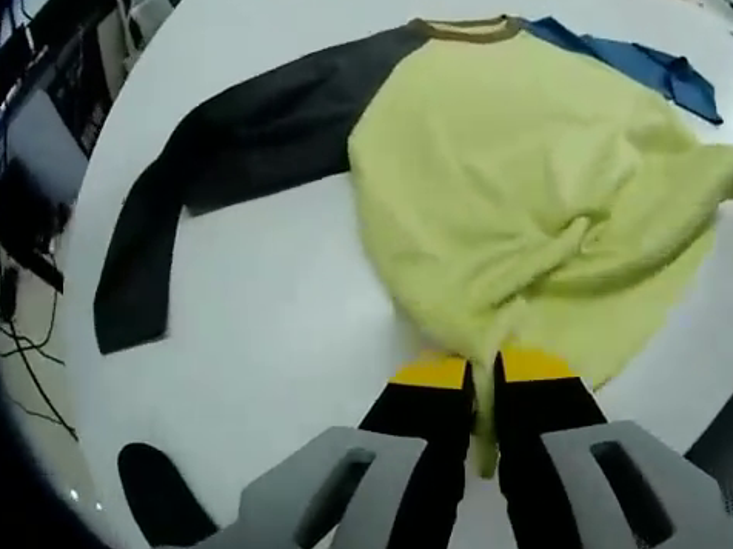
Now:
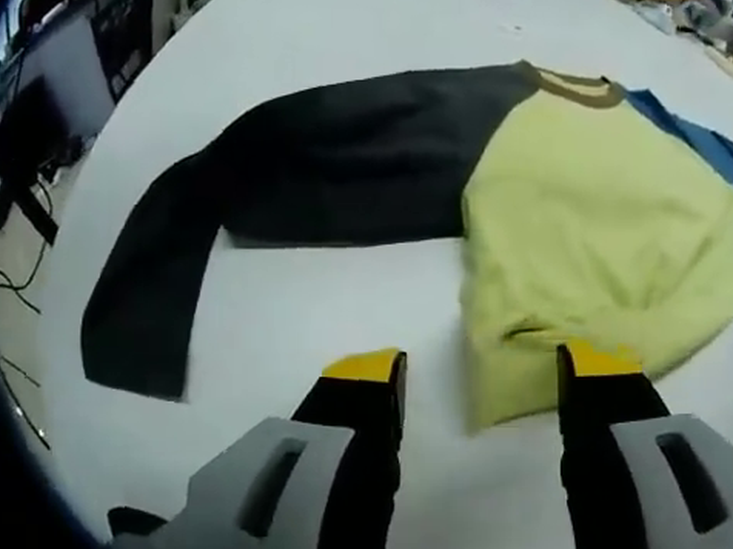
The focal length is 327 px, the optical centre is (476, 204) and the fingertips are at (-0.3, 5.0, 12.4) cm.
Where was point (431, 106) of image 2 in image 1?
[331, 77]
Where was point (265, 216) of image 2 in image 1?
[211, 187]
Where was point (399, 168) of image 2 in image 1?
[304, 130]
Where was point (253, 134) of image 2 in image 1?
[192, 133]
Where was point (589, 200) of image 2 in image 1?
[484, 131]
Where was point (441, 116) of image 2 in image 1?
[337, 83]
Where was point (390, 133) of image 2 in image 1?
[299, 106]
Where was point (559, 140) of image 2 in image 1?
[446, 76]
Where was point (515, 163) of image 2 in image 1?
[402, 110]
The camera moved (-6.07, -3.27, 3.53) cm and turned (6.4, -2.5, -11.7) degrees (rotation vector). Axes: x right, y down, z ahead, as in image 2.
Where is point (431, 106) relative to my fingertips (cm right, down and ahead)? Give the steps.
Same point in image 1: (331, 77)
Lens distortion: too large to triangulate
Depth by eye ≈ 22.9 cm
Right of the camera ≈ -3.3 cm
Down from the camera ≈ -7.1 cm
From the fingertips = (right, down, depth) − fingertips = (-3.3, -7.1, 22.9) − (-0.3, 5.0, 12.4) = (-3.0, -12.1, 10.5) cm
Between the fingers? no
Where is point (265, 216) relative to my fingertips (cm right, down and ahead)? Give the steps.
Same point in image 1: (211, 187)
Lens distortion: too large to triangulate
Depth by eye ≈ 14.7 cm
Right of the camera ≈ -11.2 cm
Down from the camera ≈ 0.6 cm
From the fingertips = (right, down, depth) − fingertips = (-11.2, 0.6, 14.7) − (-0.3, 5.0, 12.4) = (-10.9, -4.4, 2.3) cm
Between the fingers? no
